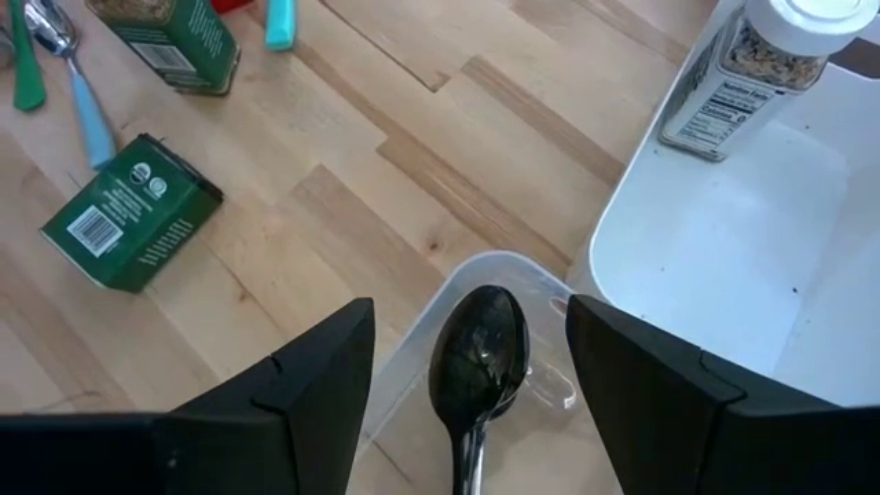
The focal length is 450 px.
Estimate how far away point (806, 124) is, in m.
0.281
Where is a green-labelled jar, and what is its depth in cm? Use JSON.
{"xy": [164, 33], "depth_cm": 24.9}
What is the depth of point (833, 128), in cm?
27.5
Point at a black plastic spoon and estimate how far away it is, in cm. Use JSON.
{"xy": [479, 354], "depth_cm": 19.5}
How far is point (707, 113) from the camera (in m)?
0.237
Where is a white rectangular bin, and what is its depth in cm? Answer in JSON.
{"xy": [770, 261], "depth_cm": 26.2}
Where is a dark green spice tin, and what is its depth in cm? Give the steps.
Location: (131, 213)
Edge pixels: (81, 268), (187, 162)
Size in the image = sqrt((187 - 81)**2 + (268 - 162)**2) = 150 px
True size ~ 8.2 cm
Distance from the camera = focal length * true size / size in the image = 450 * 8.2 / 150 = 24.6 cm
